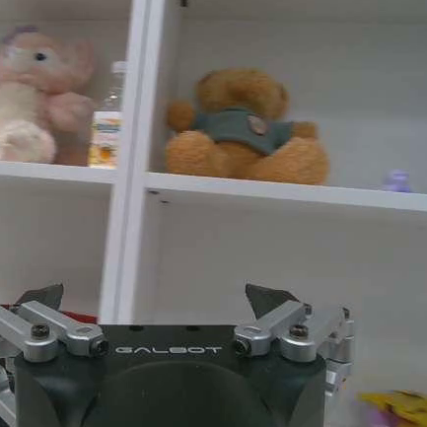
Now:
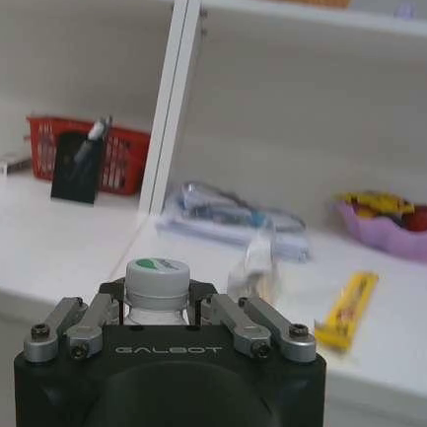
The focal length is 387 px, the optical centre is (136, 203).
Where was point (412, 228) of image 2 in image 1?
out of view
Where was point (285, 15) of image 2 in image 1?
[253, 194]
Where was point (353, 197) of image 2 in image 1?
[387, 404]
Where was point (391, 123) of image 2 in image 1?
[409, 294]
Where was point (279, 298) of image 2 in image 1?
out of view
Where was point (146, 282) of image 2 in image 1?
out of view
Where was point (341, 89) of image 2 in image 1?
[338, 255]
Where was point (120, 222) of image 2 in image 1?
out of view
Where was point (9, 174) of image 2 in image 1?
out of view
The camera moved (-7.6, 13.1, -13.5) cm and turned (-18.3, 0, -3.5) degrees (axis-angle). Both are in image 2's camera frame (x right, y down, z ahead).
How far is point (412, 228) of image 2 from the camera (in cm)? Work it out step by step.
Match in image 1: out of view, so can't triangulate
Depth by eye: about 68.7 cm
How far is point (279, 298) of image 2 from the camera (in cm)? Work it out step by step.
Match in image 1: out of view, so can't triangulate
Depth by eye: about 41.1 cm
